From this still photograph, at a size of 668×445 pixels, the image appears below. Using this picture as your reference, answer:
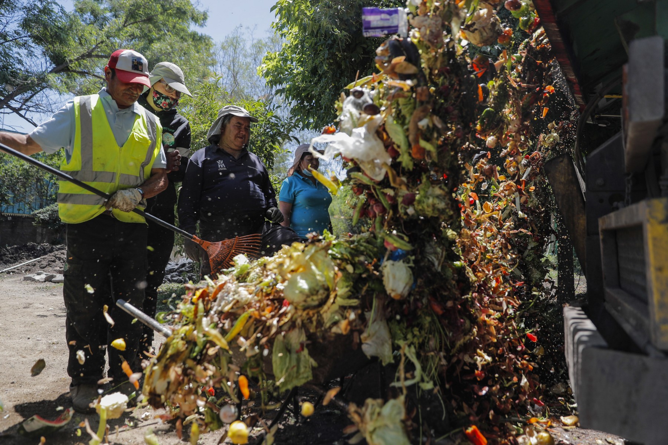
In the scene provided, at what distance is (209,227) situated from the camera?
12.6ft

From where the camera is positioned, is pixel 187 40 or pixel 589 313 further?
pixel 187 40

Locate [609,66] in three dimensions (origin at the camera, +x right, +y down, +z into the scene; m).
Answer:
(2.07, -1.17, 3.50)

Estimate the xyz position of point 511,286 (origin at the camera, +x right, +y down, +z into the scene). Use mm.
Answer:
(1170, 422, 3070)

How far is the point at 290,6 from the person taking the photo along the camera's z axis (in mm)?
6879

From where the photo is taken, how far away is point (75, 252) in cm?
301

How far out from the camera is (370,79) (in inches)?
79.0

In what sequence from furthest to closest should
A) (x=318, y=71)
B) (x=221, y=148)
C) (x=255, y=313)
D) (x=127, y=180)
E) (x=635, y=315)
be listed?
(x=318, y=71) → (x=221, y=148) → (x=127, y=180) → (x=255, y=313) → (x=635, y=315)

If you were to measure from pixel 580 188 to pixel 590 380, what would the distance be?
1806 mm

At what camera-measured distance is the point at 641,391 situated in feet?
3.86

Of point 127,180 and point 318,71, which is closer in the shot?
point 127,180

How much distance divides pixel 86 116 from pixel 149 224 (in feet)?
3.36

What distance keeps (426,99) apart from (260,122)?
18.1 ft

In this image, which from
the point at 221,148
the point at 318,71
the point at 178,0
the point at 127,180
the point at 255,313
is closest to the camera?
the point at 255,313

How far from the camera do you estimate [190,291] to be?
208 centimetres

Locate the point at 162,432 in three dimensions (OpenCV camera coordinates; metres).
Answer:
(-0.98, 1.20, 2.66)

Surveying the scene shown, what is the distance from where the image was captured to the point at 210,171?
382cm

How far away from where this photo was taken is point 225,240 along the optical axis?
3.51 meters

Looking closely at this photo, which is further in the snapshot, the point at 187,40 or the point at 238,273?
the point at 187,40

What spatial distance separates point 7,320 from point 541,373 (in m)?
5.96

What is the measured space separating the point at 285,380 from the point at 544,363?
2.14 meters

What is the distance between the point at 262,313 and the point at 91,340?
1.83 metres

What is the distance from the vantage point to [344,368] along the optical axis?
2006mm
